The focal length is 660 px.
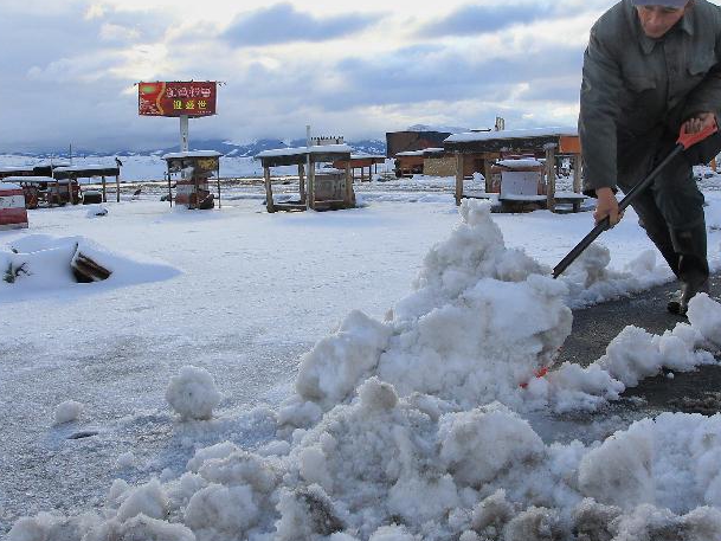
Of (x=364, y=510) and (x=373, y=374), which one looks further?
(x=373, y=374)

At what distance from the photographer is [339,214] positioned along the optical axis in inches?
495

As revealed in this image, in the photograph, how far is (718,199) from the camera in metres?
10.5

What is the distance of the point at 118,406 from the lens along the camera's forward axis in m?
2.24

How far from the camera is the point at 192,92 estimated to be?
2312 inches

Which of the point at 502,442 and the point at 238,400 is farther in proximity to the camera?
the point at 238,400

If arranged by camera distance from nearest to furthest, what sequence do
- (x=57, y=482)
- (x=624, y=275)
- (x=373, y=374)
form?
(x=57, y=482) → (x=373, y=374) → (x=624, y=275)

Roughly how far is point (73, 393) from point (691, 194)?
2987 mm

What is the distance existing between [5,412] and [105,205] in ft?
62.5

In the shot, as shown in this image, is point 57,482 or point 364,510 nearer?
point 364,510

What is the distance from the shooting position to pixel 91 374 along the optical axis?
8.67 ft

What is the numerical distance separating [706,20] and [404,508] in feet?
8.85

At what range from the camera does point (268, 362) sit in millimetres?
2709

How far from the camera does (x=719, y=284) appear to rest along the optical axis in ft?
13.5

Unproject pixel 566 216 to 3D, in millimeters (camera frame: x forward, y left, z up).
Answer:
(10585, -3296, 878)

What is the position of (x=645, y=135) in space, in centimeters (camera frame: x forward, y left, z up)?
(330, -143, 68)

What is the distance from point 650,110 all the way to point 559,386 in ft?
5.57

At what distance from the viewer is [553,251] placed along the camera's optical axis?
6107mm

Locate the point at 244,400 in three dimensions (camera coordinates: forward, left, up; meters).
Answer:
(2.25, 0.40, -0.44)

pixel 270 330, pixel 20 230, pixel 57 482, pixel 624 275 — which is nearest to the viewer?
pixel 57 482

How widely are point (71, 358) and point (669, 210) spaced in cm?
297

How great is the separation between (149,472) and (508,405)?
1.03 meters

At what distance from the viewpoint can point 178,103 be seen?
58273 millimetres
